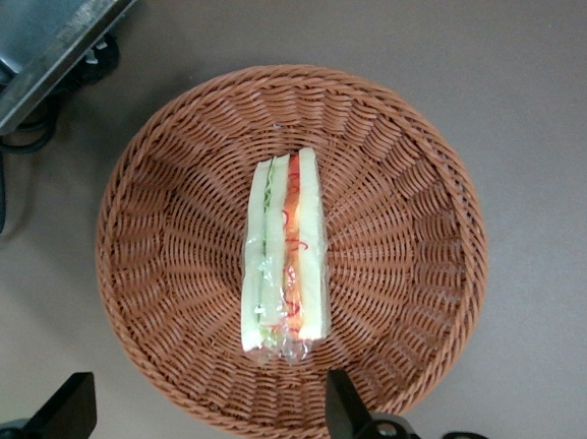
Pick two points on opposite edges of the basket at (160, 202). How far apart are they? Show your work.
Actual size: about 29.1 cm
Opposite edges: (111, 323), (469, 181)
Size in the image = sqrt((469 - 111)^2 + (323 - 181)^2) = 385 px
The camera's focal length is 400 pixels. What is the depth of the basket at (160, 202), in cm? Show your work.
Distance from the camera = focal length * actual size / size in the image = 400 * 29.1 / 385 = 30.2 cm
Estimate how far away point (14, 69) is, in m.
0.294
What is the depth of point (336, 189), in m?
0.313
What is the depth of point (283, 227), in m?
0.259
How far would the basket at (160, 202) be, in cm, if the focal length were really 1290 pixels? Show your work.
Distance from the camera = focal length * actual size / size in the image = 1290 * 29.1 / 385 = 97.5 cm
